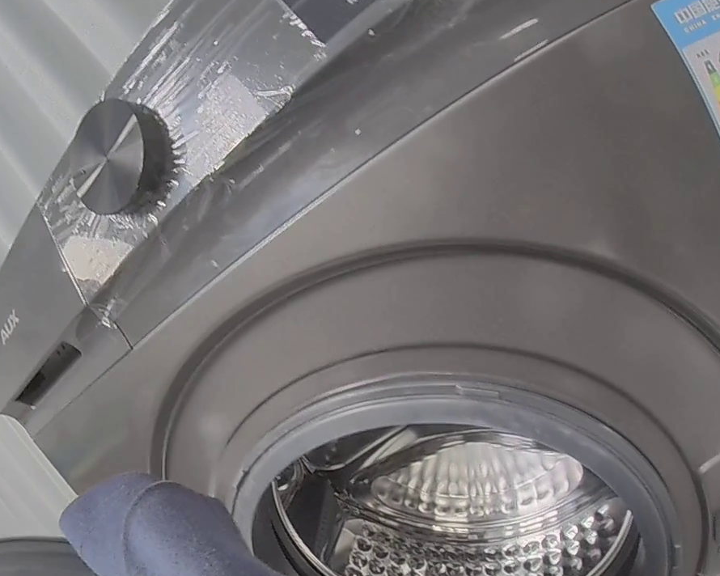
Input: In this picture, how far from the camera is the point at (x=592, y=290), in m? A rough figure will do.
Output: 0.19 metres
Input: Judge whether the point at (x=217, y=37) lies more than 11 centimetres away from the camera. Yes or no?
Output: yes
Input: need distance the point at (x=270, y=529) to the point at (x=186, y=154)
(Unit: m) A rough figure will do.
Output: 0.31 metres
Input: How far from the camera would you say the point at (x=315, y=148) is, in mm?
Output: 185 millimetres
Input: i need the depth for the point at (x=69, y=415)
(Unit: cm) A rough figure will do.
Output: 27 centimetres
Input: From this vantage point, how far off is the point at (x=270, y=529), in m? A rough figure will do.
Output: 0.32 metres
